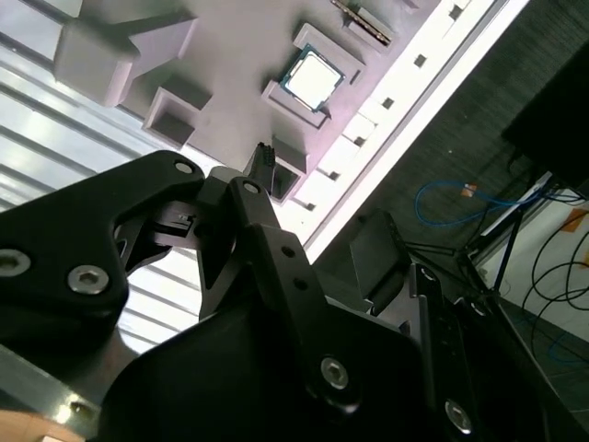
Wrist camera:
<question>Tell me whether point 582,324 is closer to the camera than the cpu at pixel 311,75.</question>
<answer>No.</answer>
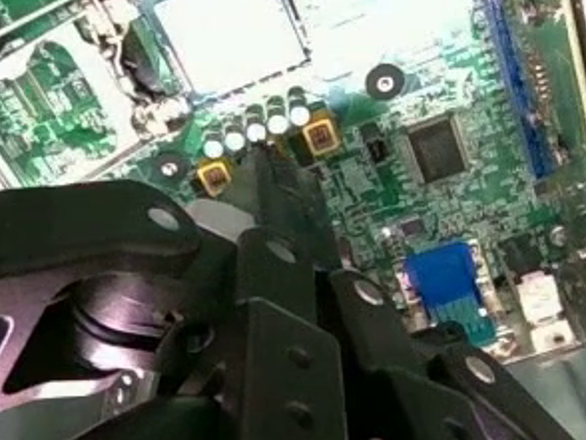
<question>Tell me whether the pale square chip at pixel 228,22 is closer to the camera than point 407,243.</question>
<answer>Yes.</answer>
